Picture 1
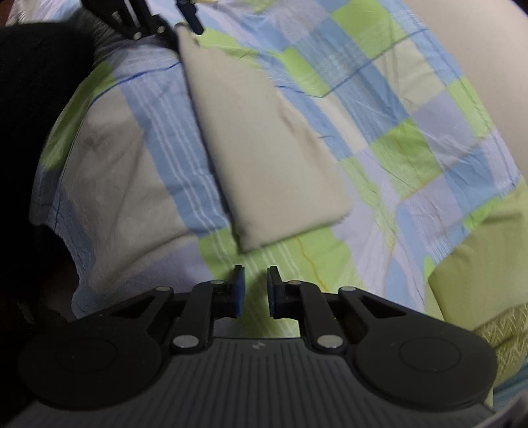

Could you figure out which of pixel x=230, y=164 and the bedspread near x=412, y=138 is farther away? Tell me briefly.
The bedspread near x=412, y=138, by depth.
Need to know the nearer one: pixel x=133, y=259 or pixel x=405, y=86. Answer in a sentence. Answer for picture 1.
Pixel x=133, y=259 is in front.
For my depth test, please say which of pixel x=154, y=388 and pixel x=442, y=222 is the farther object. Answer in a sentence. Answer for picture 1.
The farther one is pixel x=442, y=222.
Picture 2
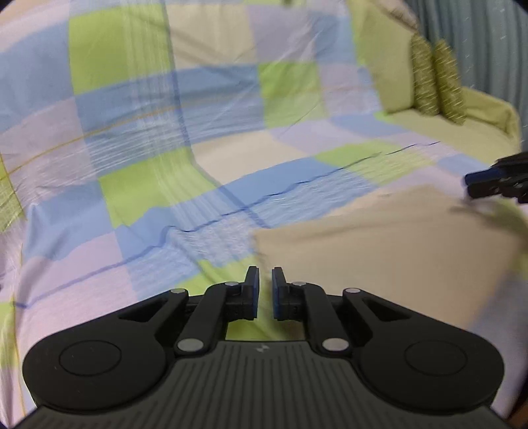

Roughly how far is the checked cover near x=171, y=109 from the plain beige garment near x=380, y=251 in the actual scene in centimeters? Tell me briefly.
About 40.6 cm.
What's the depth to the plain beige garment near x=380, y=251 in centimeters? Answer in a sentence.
It's about 20.2 cm away.
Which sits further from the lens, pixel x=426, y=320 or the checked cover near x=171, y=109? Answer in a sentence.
The more distant is the checked cover near x=171, y=109.
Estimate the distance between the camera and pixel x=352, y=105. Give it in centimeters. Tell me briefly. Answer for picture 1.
Looks like 57.4 cm.
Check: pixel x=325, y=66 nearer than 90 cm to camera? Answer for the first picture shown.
yes
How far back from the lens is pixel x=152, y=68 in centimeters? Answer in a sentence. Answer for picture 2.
It's roughly 34.7 cm from the lens.
